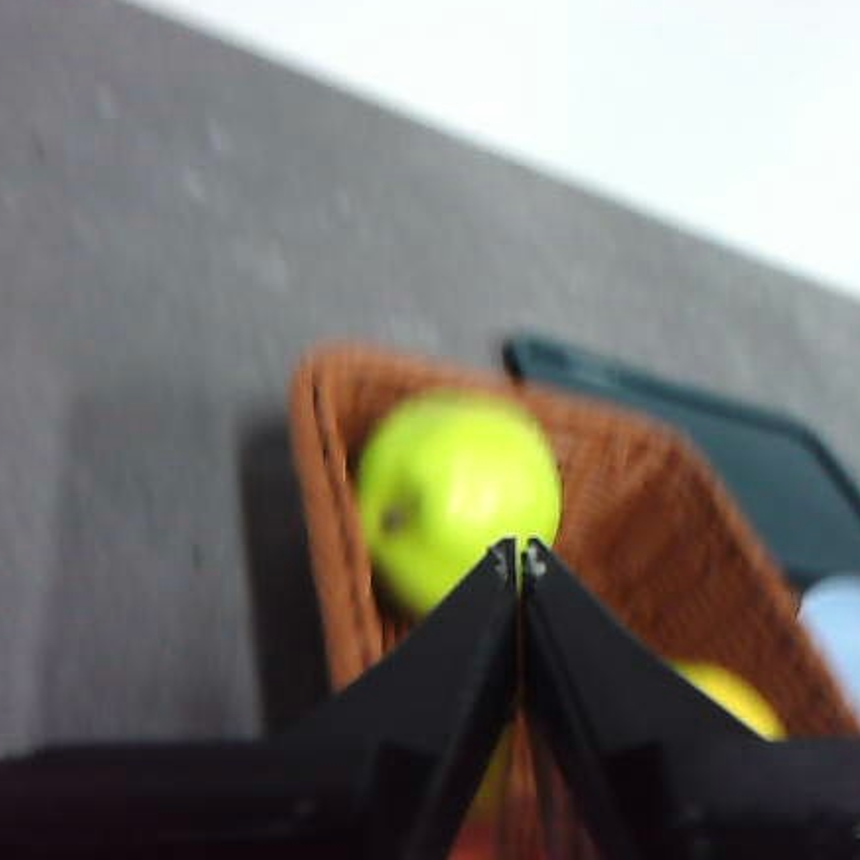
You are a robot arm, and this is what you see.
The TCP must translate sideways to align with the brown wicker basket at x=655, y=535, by 5.9 cm to the right.
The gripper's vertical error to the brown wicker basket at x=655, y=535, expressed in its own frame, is 12.5 cm down.
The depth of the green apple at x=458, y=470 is 27.7 cm.
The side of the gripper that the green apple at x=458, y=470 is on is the left.
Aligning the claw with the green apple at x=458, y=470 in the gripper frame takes 1.9 cm to the left and 4.9 cm down.
